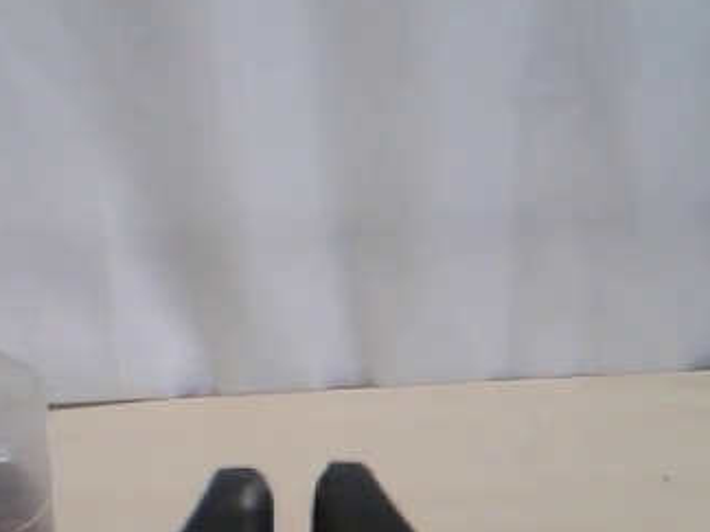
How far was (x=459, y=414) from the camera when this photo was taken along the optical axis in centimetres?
72.5

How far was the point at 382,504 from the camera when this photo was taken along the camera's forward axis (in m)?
0.11

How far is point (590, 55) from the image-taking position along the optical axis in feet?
2.30

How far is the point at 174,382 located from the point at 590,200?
0.31 m

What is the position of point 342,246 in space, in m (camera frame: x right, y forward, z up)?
(-0.008, 0.725, 0.013)

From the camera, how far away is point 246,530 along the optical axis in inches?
3.85

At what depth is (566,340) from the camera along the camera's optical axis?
772 mm

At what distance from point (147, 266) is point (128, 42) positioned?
0.15 meters

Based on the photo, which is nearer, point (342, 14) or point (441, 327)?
point (342, 14)

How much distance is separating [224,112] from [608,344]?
31.5 centimetres

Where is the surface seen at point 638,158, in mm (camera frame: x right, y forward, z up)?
(183, 729, 69)

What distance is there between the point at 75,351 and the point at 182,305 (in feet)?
0.27

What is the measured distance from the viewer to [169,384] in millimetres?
748

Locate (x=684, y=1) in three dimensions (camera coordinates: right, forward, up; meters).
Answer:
(0.201, 0.695, 0.162)

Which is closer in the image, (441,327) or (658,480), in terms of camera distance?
(658,480)

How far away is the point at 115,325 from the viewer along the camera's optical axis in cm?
72.5

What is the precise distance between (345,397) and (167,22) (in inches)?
11.04

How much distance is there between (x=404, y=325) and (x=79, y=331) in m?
0.22

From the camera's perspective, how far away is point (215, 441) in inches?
27.20

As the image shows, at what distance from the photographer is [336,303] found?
0.74 metres
